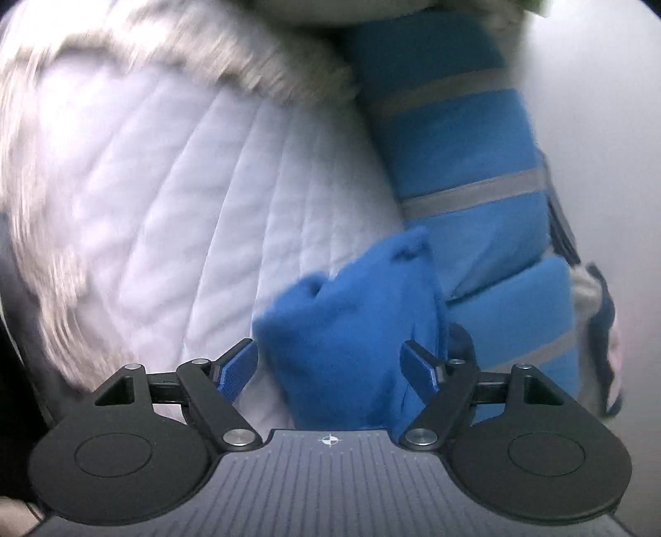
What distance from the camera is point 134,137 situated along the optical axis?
148mm

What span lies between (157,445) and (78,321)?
4.04 inches

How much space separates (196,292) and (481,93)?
564 mm

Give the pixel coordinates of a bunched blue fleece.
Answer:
(347, 331)

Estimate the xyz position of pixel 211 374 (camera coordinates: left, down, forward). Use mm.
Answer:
(42, 34, 97)

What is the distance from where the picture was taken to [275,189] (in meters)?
0.248

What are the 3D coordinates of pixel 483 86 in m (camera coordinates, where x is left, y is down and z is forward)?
(-0.284, -0.351, 0.433)

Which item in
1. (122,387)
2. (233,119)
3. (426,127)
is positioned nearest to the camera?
(122,387)

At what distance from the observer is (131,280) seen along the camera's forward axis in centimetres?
14.0

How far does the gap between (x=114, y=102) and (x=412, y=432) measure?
0.742ft

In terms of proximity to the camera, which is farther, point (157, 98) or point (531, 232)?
point (531, 232)

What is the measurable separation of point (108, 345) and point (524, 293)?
2.154 ft

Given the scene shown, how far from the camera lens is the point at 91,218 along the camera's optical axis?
121mm

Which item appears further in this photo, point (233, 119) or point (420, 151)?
point (420, 151)

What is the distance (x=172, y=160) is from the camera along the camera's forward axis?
17.1 centimetres

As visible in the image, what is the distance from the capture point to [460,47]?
16.22 inches

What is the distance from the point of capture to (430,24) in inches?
15.78

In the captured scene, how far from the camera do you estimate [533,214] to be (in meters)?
0.497
